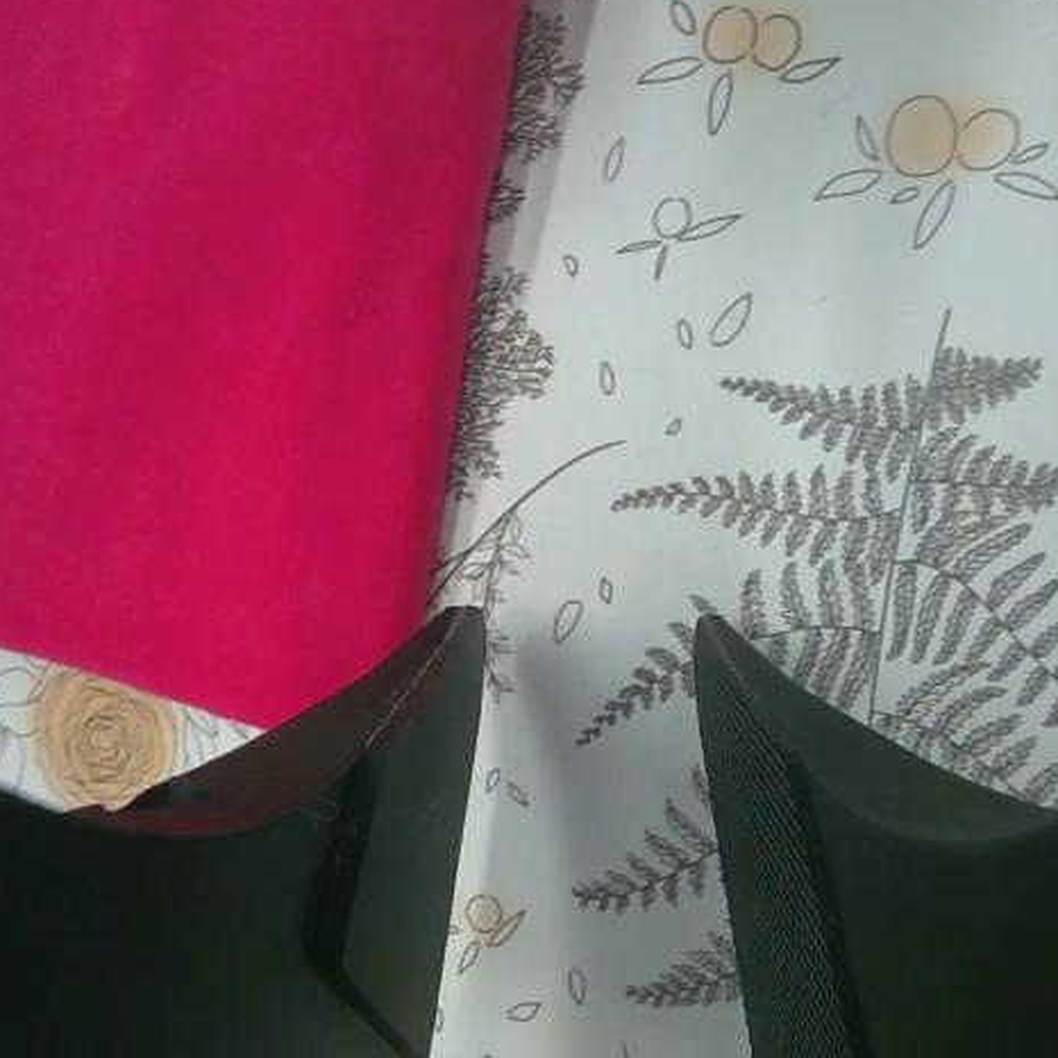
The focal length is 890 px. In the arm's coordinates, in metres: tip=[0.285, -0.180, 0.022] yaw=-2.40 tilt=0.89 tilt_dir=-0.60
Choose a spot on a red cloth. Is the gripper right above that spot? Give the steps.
Red cloth: at (187, 196)
Going straight down, the gripper lands at: (598, 621)
Offset right in the image: about -0.078 m
Offset up in the image: about 0.079 m
Image right, in the arm's axes = (cos(yaw), sin(yaw)) = (cos(-2.40), sin(-2.40)) = (-0.737, -0.675)
Image up, in the arm's axes = (-sin(yaw), cos(yaw)) = (0.675, -0.737)
Move = offset right * image right + offset up * image up = -0.078 * (-0.737, -0.675) + 0.079 * (0.675, -0.737) = (0.111, -0.006) m
New position = tip + move = (0.285, -0.180) + (0.111, -0.006) = (0.396, -0.186) m
Length of the move = sqrt(0.111^2 + (-0.006)^2) = 0.111 m
Lined up (within 0.02 m)? 0.111 >= 0.02, so no
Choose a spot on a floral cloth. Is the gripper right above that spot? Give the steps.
Floral cloth: at (904, 330)
Going straight down, the gripper lands at: (598, 621)
Offset right in the image: about 0.052 m
Offset up in the image: about 0.049 m
Image right, in the arm's axes = (cos(yaw), sin(yaw)) = (cos(-2.40), sin(-2.40)) = (-0.737, -0.675)
Image up, in the arm's axes = (-sin(yaw), cos(yaw)) = (0.675, -0.737)
Move = offset right * image right + offset up * image up = 0.052 * (-0.737, -0.675) + 0.049 * (0.675, -0.737) = (-0.005, -0.071) m
New position = tip + move = (0.285, -0.180) + (-0.005, -0.071) = (0.280, -0.251) m
Length of the move = sqrt((-0.005)^2 + (-0.071)^2) = 0.071 m
Lined up (within 0.02 m)? 0.071 >= 0.02, so no
